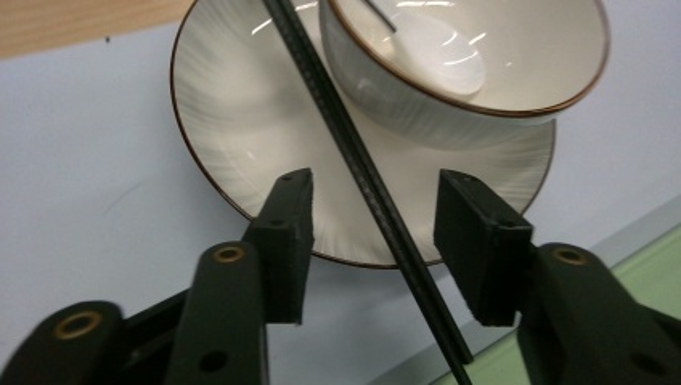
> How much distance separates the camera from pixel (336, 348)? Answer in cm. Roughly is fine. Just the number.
15
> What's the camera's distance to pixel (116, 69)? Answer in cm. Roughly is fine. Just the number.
18
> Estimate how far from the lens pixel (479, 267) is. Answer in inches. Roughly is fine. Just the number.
3
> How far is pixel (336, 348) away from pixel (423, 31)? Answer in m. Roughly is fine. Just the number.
0.16
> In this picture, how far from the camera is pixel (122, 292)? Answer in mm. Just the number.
145
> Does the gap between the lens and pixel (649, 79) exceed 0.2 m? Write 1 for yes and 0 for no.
1
